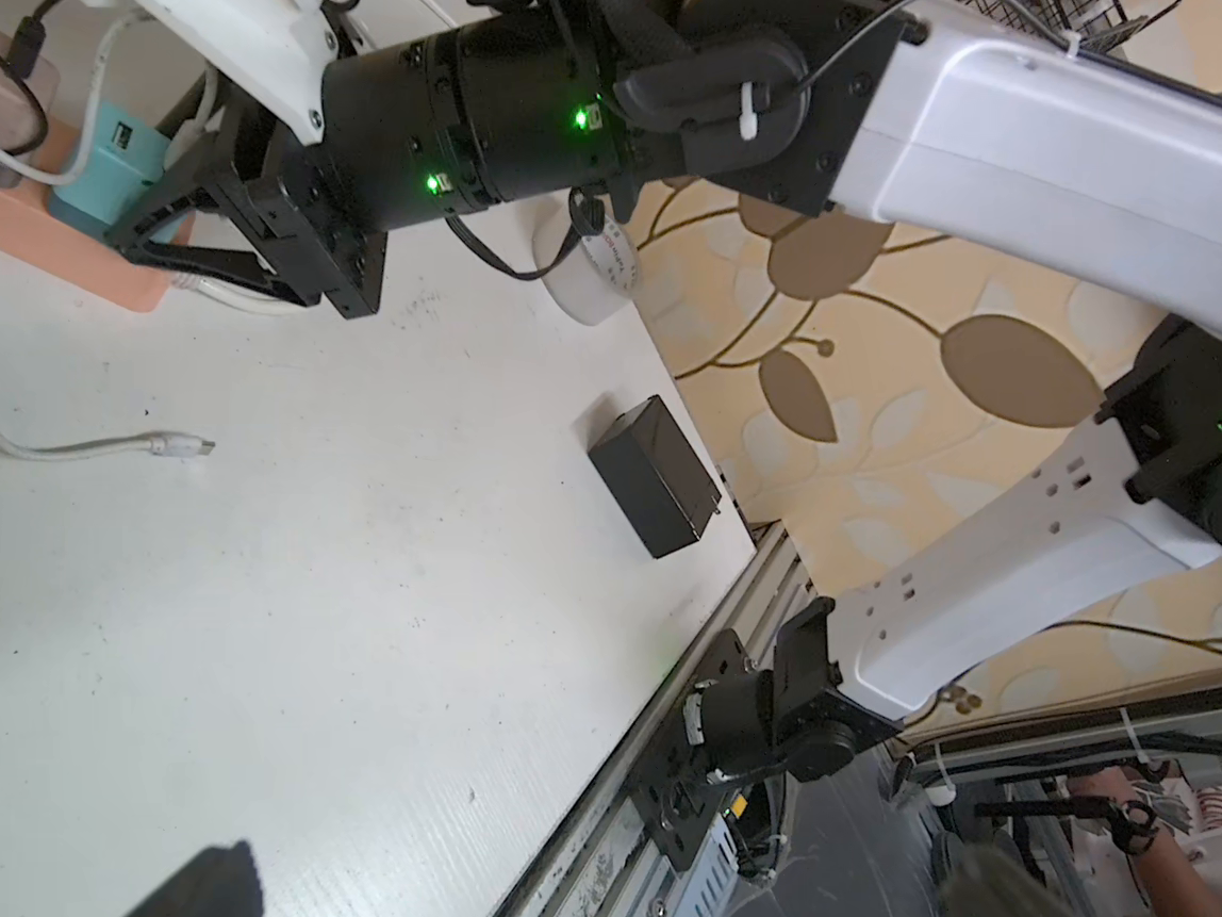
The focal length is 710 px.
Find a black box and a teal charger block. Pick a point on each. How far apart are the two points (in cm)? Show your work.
Black box: pixel (650, 468), depth: about 53.9 cm
Teal charger block: pixel (126, 161), depth: about 28.1 cm
Offset in the image plane: about 25.0 cm
Depth offset = 53.9 - 28.1 = 25.8 cm
Distance = sqrt(offset in the image plane^2 + depth offset^2) = sqrt(25.0^2 + 25.8^2) = 35.9 cm
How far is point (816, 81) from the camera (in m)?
0.225
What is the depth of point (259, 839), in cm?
28.9
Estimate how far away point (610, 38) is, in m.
0.240
